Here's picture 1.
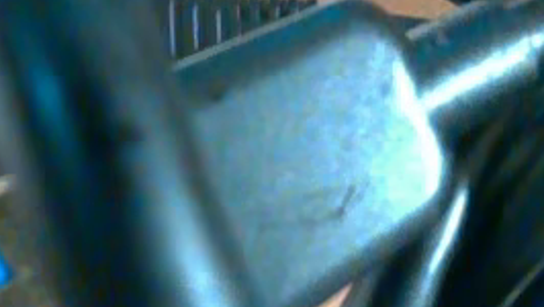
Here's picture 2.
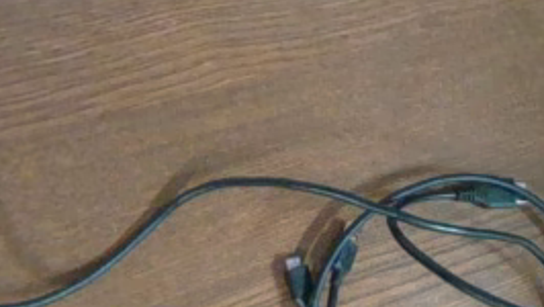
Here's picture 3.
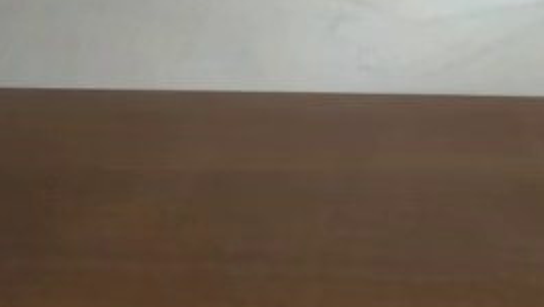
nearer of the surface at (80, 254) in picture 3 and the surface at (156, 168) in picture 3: the surface at (80, 254) in picture 3
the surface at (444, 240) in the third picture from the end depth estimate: 0.069 m
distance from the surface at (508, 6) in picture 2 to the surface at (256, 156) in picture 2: 0.225 m
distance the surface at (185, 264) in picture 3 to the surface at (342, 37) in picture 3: 0.286 m
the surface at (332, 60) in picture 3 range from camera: 0.623 m
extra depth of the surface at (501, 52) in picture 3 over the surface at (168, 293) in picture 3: 0.190 m
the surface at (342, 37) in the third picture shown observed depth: 0.610 m
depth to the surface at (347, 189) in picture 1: 0.059 m
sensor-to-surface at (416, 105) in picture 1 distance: 0.062 m
